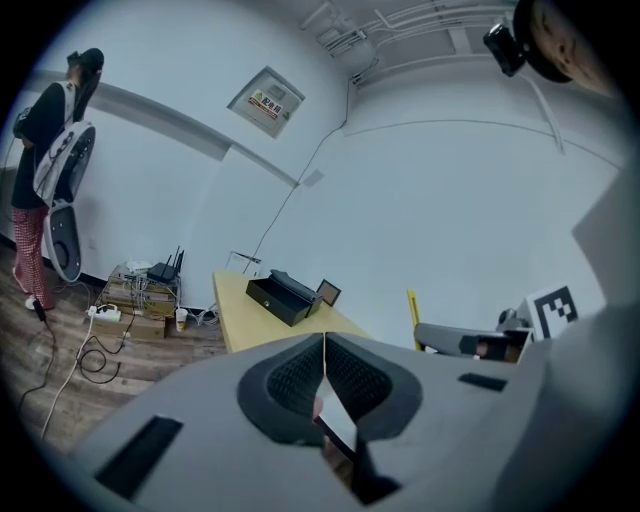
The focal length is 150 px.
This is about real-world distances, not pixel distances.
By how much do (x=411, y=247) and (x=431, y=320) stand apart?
346mm

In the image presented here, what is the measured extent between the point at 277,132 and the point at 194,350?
180.1 centimetres

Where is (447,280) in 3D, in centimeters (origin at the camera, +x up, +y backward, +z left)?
(-10.4, -52.6, -53.6)

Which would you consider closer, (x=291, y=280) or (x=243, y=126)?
(x=291, y=280)

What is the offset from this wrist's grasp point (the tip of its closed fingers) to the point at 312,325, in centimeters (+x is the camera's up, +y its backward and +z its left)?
(-21.8, -44.7, 4.1)

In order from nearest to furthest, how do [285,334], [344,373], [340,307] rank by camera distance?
[344,373], [285,334], [340,307]

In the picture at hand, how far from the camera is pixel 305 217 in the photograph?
126.5 centimetres

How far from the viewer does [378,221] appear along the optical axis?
32.09 inches

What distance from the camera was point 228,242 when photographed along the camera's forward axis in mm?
1136

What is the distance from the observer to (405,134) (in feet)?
2.616

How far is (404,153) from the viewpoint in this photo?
78.4 cm

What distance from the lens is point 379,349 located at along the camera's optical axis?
0.077 m

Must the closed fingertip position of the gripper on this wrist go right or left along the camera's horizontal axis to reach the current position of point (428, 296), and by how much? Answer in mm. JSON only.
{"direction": "right", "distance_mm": 459}

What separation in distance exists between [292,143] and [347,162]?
1.668 ft

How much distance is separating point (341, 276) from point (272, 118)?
54.17 inches

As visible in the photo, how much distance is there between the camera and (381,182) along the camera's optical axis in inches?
33.72

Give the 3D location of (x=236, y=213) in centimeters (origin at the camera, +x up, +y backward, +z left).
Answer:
(34.3, -110.1, 68.0)

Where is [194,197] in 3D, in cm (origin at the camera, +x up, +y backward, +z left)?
(44.9, -91.5, 96.9)

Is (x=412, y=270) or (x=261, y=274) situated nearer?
(x=412, y=270)

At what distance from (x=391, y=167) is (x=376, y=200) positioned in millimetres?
255

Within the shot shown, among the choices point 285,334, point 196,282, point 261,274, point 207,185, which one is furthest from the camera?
point 261,274

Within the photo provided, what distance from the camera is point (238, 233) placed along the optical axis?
45.93 inches

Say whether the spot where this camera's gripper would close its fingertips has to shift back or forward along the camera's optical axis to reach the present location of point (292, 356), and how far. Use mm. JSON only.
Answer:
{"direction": "back", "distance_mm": 38}

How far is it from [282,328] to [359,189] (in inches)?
36.85

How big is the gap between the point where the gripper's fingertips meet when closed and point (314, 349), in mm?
24

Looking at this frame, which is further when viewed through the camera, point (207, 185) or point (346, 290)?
point (207, 185)

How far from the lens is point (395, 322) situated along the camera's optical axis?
0.627 m
